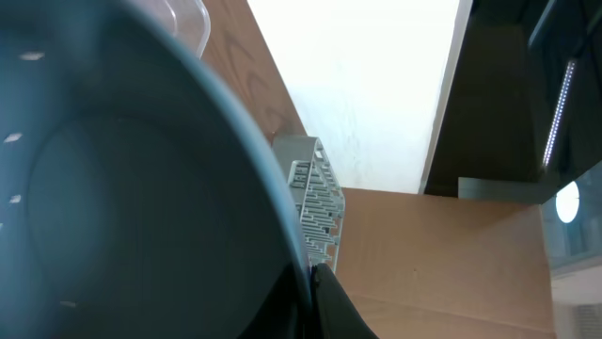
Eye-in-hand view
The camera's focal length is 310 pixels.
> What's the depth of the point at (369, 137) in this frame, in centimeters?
It's about 89.1 centimeters away.
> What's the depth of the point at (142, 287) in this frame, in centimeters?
It's about 13.1 centimeters away.
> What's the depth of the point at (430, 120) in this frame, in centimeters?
It's about 76.1 centimeters away.
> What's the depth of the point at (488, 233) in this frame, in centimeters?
It's about 108.9 centimeters away.
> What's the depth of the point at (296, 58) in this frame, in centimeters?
It's about 64.6 centimeters away.
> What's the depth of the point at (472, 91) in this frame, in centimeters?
It's about 149.3 centimeters away.
